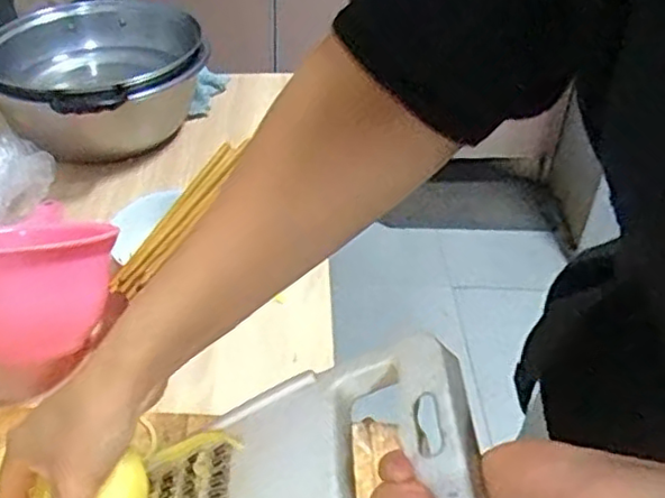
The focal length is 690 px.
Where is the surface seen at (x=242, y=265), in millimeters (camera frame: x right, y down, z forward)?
(-44, 8, 324)

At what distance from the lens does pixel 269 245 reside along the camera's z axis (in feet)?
1.060

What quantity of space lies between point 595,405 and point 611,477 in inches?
4.44

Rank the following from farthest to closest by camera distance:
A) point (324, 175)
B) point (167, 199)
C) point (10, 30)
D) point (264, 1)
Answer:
point (264, 1), point (10, 30), point (167, 199), point (324, 175)

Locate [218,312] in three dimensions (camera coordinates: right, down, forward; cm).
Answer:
(-5.7, 3.1, 33.4)

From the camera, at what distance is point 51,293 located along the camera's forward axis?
0.484m

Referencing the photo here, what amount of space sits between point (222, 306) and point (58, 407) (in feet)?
0.332

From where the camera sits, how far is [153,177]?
0.792 meters

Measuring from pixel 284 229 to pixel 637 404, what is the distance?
17.6 cm

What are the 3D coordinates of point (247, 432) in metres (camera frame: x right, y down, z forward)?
(-0.045, 0.094, 0.354)

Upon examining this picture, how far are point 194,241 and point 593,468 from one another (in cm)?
18.3

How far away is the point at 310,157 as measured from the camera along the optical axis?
314mm

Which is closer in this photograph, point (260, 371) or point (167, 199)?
point (260, 371)

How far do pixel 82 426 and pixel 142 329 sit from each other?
58mm

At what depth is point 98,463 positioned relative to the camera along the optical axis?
32.7 cm

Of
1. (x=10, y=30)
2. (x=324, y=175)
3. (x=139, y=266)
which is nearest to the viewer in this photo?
(x=324, y=175)

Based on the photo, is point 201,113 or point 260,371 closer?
point 260,371

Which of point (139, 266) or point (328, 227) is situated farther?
point (139, 266)

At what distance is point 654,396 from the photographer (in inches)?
13.28

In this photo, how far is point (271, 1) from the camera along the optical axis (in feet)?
5.495

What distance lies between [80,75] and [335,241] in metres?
0.676

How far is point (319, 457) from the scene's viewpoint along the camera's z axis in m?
0.315

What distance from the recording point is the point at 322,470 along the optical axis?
0.310 meters
